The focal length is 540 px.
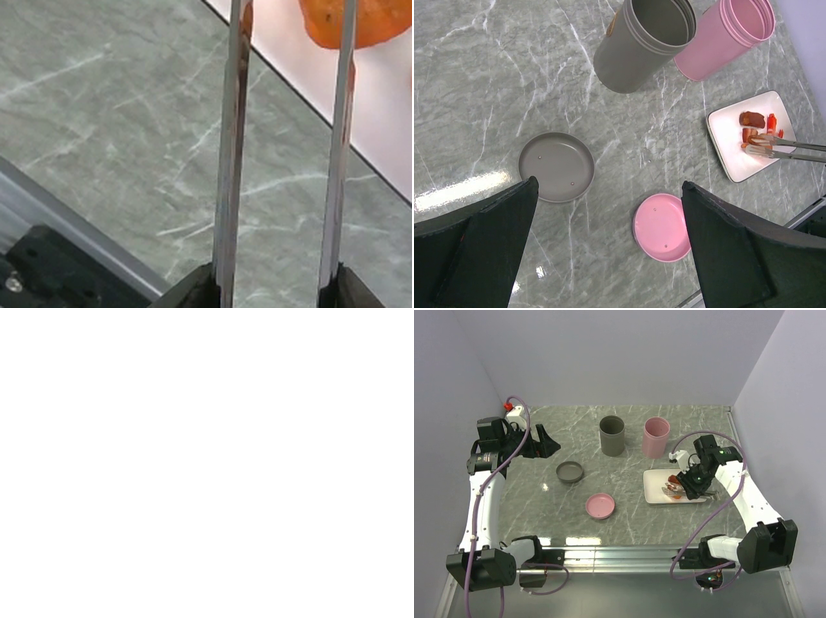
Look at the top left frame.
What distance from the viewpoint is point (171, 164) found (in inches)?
11.10

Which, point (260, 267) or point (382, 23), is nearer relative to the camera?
point (382, 23)

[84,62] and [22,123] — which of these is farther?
[22,123]

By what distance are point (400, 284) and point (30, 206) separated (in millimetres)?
211

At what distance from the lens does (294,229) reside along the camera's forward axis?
11.22 inches

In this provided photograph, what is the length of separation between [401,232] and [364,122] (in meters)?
0.08

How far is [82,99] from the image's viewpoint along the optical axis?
0.28 m

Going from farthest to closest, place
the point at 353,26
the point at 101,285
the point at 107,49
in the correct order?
1. the point at 101,285
2. the point at 107,49
3. the point at 353,26

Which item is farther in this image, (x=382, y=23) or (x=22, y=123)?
(x=22, y=123)

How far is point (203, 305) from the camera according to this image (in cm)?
12.2

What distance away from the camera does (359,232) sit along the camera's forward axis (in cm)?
27.7

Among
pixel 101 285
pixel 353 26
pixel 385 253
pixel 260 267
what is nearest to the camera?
pixel 353 26

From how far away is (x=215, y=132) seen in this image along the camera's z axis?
0.27 meters

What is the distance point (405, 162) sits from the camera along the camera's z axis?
8.92 inches

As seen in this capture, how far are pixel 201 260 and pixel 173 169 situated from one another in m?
0.06

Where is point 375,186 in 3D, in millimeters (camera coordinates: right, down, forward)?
(85, 16, 262)

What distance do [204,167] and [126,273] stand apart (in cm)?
9.2

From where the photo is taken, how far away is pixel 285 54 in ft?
0.70

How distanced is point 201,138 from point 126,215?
0.221 ft

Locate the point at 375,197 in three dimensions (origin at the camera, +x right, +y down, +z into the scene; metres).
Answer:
(0.086, 0.022, 0.265)

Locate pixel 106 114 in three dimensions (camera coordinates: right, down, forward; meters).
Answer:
(-0.047, -0.019, 0.276)

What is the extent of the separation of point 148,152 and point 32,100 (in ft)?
0.20

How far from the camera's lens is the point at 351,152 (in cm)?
25.6
